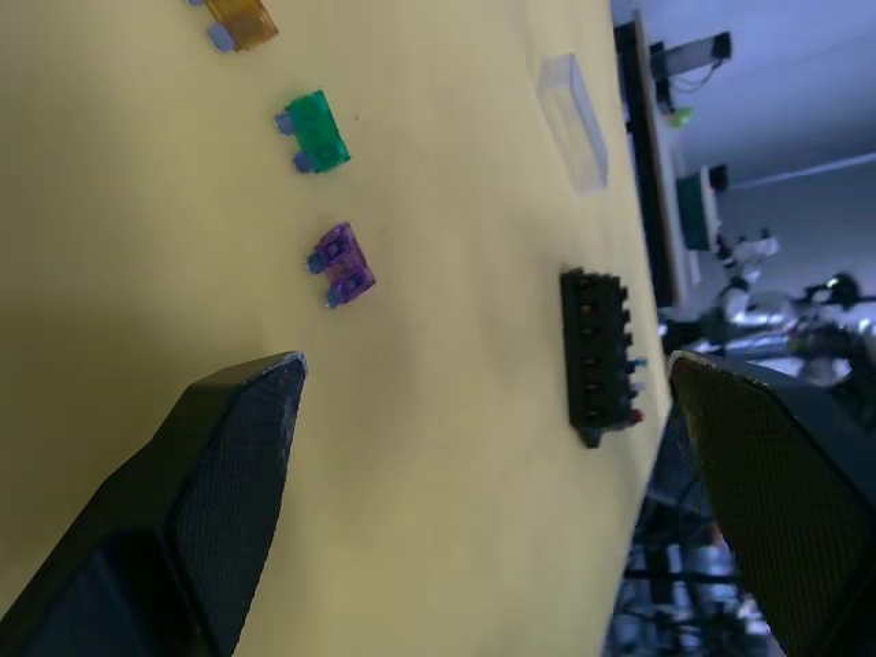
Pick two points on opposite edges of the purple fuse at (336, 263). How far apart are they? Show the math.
True size ≈ 1.8 cm
Opposite edges: (323, 236), (354, 299)
Size in pixels = √((354 - 323)² + (299 - 236)²) = 70 px
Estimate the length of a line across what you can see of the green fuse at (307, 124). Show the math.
True size ≈ 1.8 cm
Opposite edges: (296, 99), (327, 170)
Size in pixels = √((327 - 296)² + (170 - 99)²) = 77 px
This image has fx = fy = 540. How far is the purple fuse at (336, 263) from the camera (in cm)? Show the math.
Distance = focal length × true size / size in pixels = 540 × 1.8 / 70 = 13.9 cm
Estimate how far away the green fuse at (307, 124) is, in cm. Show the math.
Distance = focal length × true size / size in pixels = 540 × 1.8 / 77 = 12.6 cm
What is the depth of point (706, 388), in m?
0.090
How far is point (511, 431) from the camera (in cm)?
22.6
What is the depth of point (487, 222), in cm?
23.4
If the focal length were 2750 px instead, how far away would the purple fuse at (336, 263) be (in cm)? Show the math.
Distance = focal length × true size / size in pixels = 2750 × 1.8 / 70 = 70.7 cm
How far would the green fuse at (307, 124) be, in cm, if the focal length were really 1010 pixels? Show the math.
Distance = focal length × true size / size in pixels = 1010 × 1.8 / 77 = 23.6 cm
